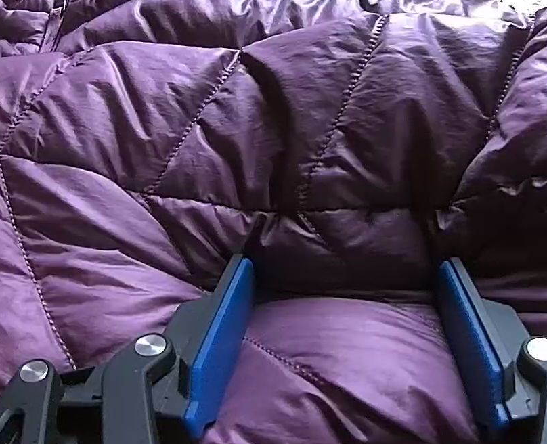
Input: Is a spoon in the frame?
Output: no
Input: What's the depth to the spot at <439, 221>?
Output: roughly 106mm
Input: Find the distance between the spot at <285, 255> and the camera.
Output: roughly 112mm
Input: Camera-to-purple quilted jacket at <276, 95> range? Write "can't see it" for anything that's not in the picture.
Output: roughly 116mm
